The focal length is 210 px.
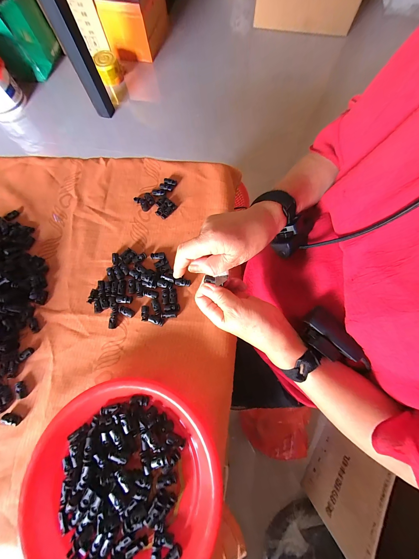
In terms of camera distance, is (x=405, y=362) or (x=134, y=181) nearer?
(x=405, y=362)

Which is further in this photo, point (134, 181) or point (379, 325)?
point (134, 181)

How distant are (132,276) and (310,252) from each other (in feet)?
1.00

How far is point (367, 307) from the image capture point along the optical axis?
0.691 ft

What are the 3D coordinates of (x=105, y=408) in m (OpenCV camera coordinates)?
(-0.155, 0.193, 0.308)

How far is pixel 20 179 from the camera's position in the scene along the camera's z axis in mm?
459

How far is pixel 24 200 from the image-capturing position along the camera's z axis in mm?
446

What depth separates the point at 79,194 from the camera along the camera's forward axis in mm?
446

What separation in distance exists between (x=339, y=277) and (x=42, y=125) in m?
1.83

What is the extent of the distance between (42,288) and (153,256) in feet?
0.70

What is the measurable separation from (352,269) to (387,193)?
0.08m

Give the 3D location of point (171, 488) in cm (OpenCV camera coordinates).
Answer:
(-5.3, 28.6, 28.1)

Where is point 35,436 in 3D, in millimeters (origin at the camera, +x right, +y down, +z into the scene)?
(-269, 243, 319)

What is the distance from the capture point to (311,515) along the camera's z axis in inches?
25.59

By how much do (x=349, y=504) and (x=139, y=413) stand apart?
614 millimetres

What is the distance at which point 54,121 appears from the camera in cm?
129.5

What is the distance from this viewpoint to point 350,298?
9.21 inches

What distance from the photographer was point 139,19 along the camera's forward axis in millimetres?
1180

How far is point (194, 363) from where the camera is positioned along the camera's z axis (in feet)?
1.10

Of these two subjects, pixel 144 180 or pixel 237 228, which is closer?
pixel 237 228

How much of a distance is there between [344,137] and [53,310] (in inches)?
21.63

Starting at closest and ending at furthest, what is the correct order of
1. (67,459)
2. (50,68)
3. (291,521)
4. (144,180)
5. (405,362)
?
1. (405,362)
2. (67,459)
3. (144,180)
4. (291,521)
5. (50,68)

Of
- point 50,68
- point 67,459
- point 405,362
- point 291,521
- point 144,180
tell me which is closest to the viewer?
point 405,362
